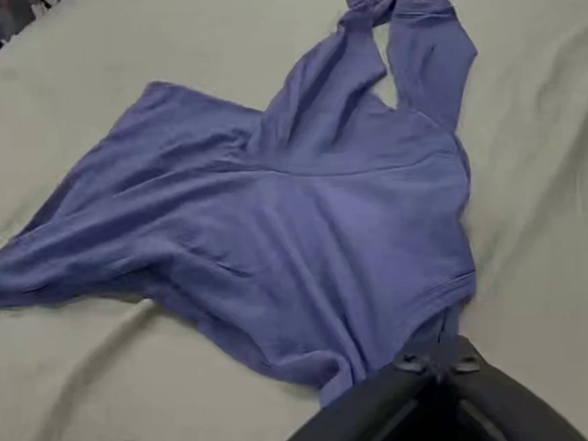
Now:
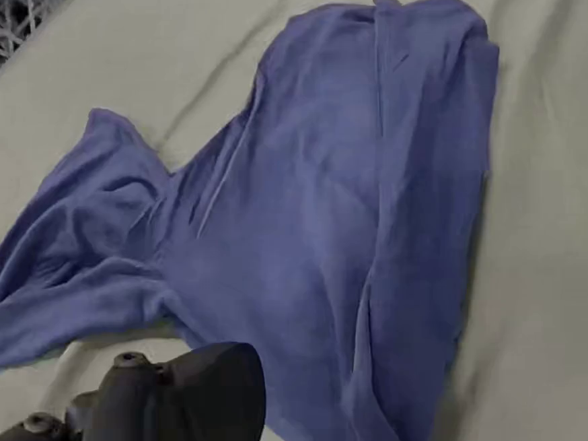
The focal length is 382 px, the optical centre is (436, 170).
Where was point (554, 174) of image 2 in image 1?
[572, 247]
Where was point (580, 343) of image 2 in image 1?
[574, 377]
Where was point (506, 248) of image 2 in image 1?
[530, 299]
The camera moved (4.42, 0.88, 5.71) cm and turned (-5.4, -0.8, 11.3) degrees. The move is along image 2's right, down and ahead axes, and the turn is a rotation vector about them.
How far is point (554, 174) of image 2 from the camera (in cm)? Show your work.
Same point in image 1: (572, 247)
Lens distortion: too large to triangulate
Depth ≈ 22.4 cm
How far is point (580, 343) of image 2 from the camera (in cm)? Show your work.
Same point in image 1: (574, 377)
Lens distortion: too large to triangulate
Depth ≈ 16.1 cm
